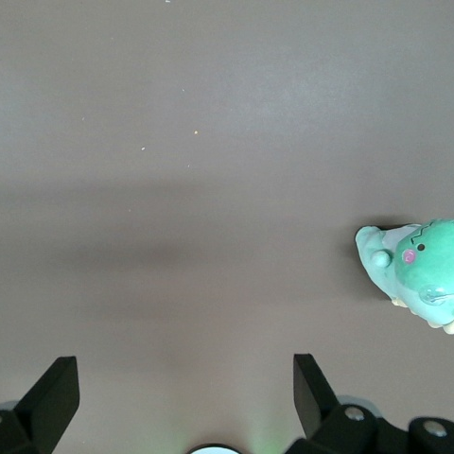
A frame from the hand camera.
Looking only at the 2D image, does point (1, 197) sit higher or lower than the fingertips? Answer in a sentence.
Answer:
Point (1, 197) is higher in the 2D image.
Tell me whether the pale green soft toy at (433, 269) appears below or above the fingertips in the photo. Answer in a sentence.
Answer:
In the photo, the pale green soft toy at (433, 269) is above the fingertips.
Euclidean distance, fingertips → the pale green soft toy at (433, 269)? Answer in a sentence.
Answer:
It's 0.352 m.
